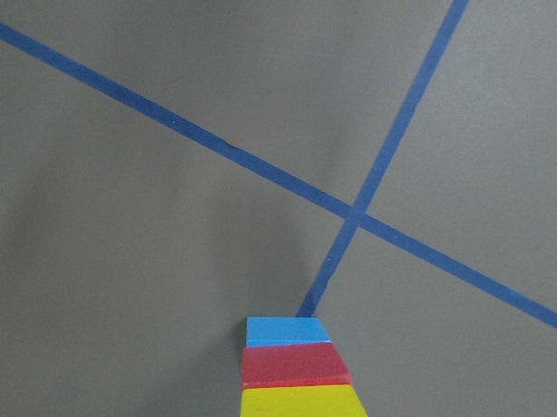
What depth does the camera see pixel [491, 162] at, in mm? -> About 292 millimetres.
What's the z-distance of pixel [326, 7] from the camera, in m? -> About 0.286 metres.
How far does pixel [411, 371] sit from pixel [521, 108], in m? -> Roughly 0.198 metres in a straight line.
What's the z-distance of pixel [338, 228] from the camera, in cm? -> Roughly 28.9 centimetres.
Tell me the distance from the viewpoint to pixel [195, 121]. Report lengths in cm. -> It's roughly 28.4 centimetres from the lens.
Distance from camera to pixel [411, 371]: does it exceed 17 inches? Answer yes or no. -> no
